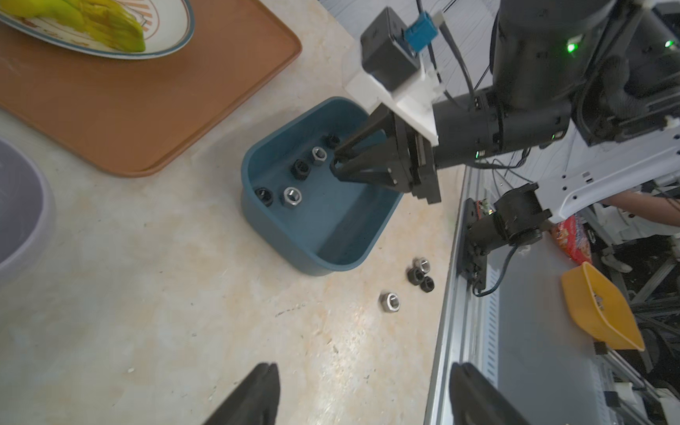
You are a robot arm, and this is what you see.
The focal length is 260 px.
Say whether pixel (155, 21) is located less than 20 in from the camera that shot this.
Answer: Yes
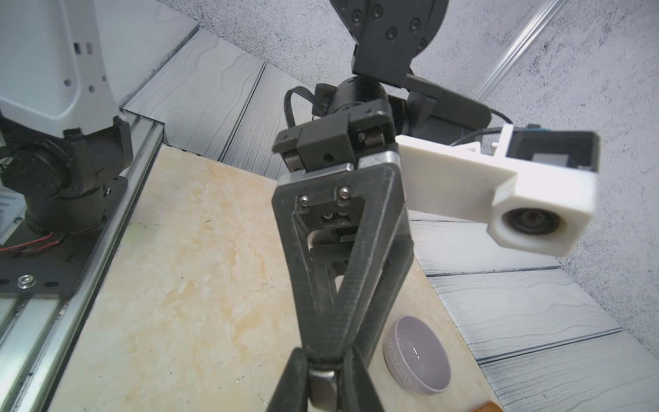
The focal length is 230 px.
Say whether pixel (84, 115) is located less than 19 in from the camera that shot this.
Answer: Yes
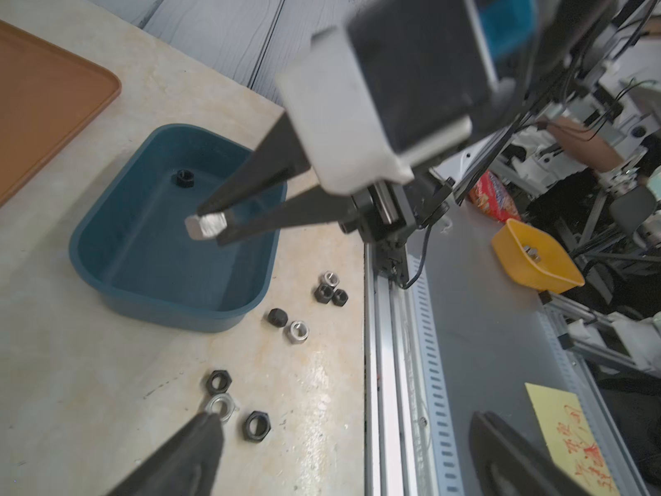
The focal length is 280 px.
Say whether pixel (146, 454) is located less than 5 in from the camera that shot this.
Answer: No
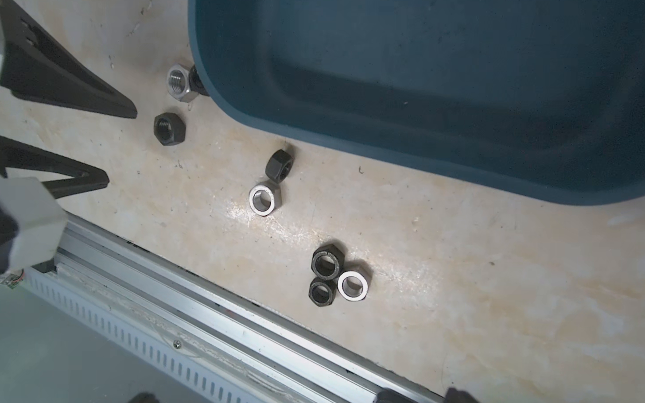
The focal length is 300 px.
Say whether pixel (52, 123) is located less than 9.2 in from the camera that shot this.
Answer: No
